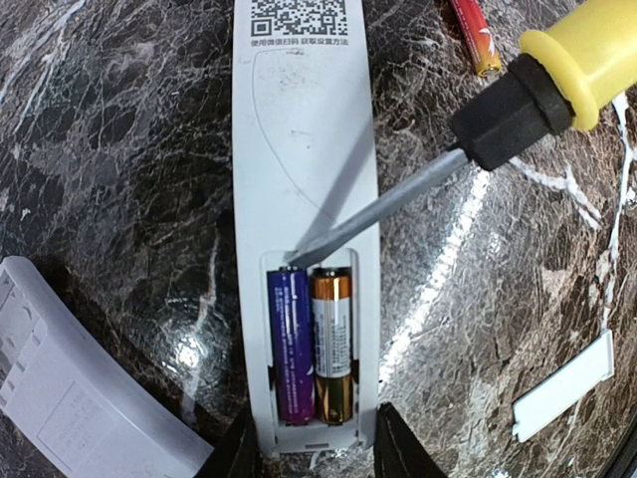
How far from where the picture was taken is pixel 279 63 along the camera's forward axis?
77mm

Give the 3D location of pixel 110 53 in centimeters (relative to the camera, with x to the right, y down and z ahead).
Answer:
(-7.2, -6.8, 9.7)

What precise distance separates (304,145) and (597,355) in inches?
6.18

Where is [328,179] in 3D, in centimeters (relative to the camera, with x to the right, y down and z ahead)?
(0.4, -1.4, 8.0)

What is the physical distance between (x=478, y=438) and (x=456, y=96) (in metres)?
0.131

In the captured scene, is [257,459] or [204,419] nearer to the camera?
[257,459]

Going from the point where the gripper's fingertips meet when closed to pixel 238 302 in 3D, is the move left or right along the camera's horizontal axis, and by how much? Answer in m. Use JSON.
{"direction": "left", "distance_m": 0.024}

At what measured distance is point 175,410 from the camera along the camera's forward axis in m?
0.101

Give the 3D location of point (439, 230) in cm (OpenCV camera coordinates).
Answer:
(4.2, -0.3, 10.6)

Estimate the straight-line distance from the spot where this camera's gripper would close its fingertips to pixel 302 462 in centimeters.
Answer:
2.8

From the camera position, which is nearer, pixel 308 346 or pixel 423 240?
pixel 308 346

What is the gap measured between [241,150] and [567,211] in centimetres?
12.4

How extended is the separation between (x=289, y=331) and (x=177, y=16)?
4.43 inches

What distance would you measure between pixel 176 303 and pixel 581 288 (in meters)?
0.156

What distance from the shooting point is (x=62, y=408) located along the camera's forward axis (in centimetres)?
8.1

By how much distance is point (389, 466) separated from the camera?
71 millimetres

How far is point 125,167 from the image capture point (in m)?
0.099

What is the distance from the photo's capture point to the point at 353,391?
0.087 metres

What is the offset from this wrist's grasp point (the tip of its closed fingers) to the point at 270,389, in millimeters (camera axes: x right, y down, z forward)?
(-13, -15, -8)

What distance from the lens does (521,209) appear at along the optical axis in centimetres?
10.8

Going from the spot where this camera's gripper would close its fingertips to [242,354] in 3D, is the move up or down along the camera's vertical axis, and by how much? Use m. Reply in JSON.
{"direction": "up", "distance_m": 0.018}

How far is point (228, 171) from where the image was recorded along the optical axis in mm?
101

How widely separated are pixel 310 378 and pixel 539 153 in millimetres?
115

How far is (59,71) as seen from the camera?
0.313 ft
